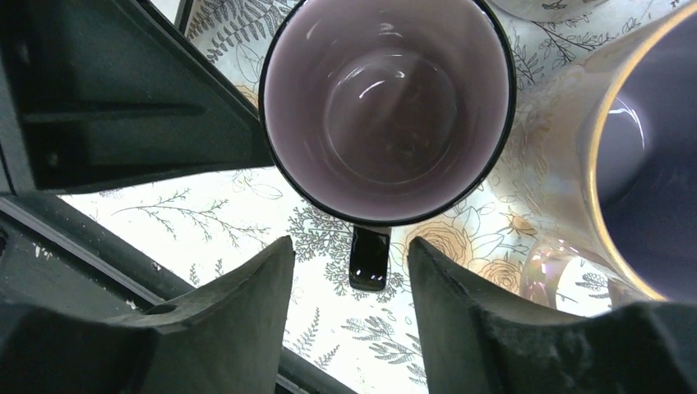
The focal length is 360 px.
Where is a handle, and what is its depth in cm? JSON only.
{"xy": [369, 260], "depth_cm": 14.1}
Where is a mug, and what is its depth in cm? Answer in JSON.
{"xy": [388, 85], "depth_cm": 19.2}
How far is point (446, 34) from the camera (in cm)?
14.1
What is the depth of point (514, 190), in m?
0.201
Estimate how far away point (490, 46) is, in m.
0.121
